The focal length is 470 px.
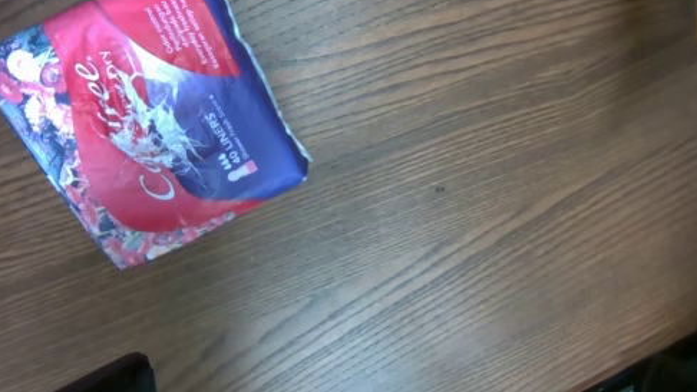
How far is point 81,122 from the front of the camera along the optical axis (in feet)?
0.804

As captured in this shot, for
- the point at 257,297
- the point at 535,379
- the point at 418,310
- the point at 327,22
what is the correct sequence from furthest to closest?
the point at 535,379 → the point at 418,310 → the point at 257,297 → the point at 327,22

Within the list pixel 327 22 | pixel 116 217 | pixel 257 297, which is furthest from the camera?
pixel 257 297

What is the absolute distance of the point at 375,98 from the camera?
0.324 m

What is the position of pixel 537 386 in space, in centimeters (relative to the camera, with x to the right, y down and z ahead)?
(17.4, 17.5, 40.7)

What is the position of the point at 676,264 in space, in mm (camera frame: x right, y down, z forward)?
(306, 64, 405)

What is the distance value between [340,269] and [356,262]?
0.013 meters

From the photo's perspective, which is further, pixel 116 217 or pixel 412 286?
pixel 412 286

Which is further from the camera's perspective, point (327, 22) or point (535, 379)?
point (535, 379)

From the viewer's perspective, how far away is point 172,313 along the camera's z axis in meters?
0.333

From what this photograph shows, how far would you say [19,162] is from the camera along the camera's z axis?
0.297 metres

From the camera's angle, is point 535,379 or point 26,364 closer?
point 26,364

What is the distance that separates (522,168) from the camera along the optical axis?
35.6cm

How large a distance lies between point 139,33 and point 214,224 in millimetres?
103

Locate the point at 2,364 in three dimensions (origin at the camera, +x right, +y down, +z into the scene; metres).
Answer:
(-0.227, 0.111, 0.321)

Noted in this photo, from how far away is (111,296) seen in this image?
324 millimetres

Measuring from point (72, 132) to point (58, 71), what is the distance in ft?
0.097

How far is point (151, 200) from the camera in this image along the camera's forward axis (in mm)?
259

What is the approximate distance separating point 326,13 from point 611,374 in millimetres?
409

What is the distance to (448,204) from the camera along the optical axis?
351 millimetres

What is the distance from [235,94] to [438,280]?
209 mm

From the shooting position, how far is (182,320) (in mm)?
336

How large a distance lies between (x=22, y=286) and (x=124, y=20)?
0.622 feet
